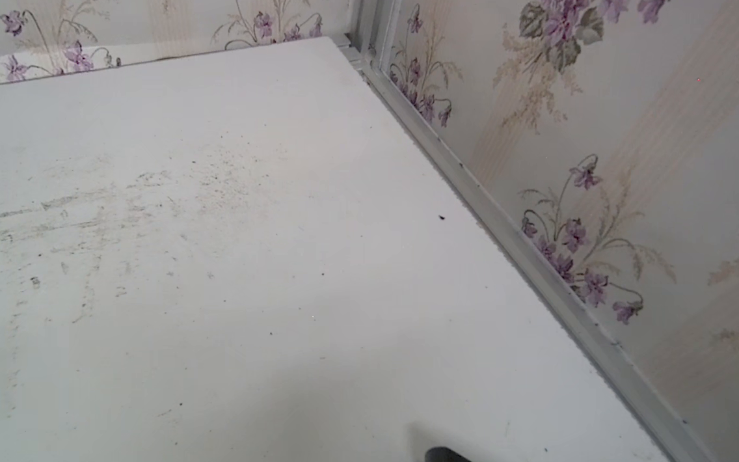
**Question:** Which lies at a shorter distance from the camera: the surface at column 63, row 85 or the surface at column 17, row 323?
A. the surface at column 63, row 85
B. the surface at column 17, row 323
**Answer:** B. the surface at column 17, row 323

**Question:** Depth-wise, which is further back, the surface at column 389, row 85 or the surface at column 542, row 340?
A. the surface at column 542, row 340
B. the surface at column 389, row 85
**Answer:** B. the surface at column 389, row 85

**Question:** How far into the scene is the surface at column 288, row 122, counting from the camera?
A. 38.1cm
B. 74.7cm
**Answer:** A. 38.1cm

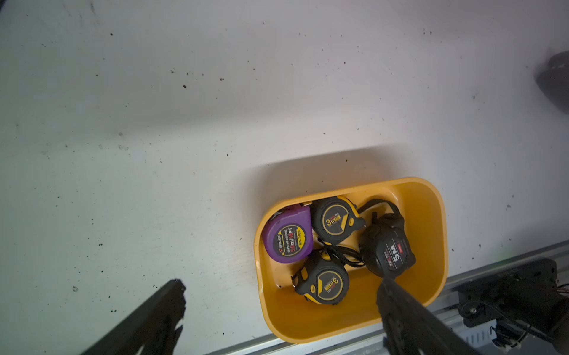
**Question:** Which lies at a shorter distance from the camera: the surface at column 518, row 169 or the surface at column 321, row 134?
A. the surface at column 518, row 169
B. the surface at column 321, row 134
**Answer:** B. the surface at column 321, row 134

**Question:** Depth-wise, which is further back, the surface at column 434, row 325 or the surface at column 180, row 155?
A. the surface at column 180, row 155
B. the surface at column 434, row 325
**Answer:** A. the surface at column 180, row 155

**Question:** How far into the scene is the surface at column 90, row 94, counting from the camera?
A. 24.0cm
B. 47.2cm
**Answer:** A. 24.0cm

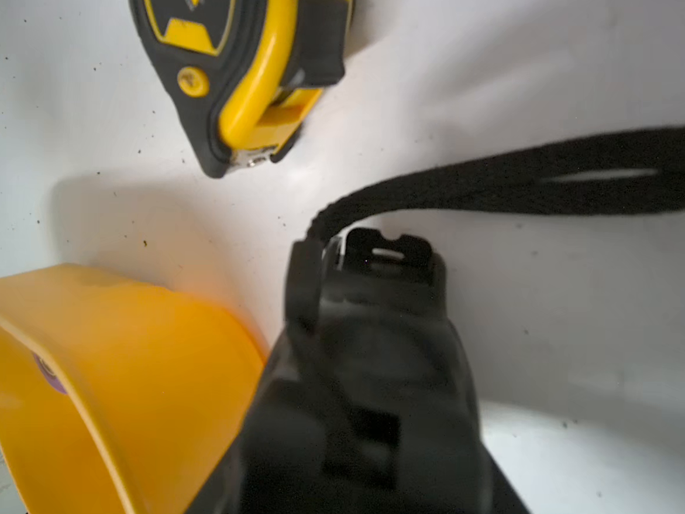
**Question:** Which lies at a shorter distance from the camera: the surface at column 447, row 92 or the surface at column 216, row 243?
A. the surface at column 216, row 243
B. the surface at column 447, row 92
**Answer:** B. the surface at column 447, row 92

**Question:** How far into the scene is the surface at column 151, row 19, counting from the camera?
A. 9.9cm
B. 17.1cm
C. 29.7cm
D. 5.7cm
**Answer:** A. 9.9cm

